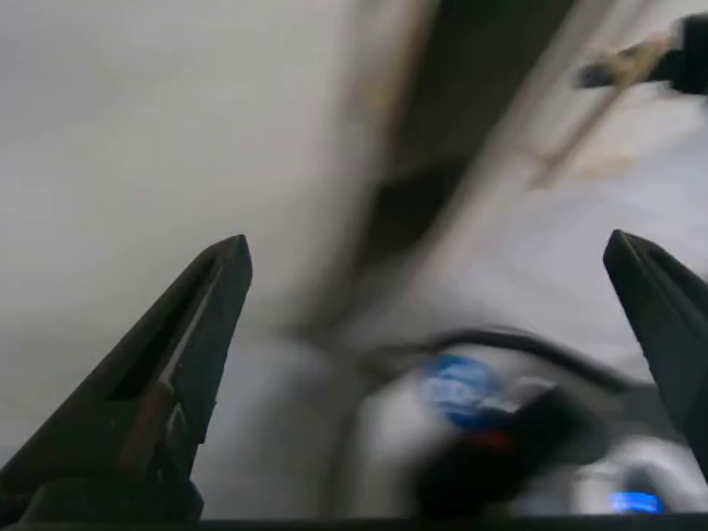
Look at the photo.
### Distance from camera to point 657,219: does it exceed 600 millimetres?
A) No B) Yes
B

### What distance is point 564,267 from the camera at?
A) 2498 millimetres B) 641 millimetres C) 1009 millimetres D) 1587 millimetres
C

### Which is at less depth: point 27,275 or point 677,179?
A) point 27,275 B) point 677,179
A

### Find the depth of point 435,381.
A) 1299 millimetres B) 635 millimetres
B

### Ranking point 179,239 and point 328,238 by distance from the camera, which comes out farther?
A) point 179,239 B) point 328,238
B

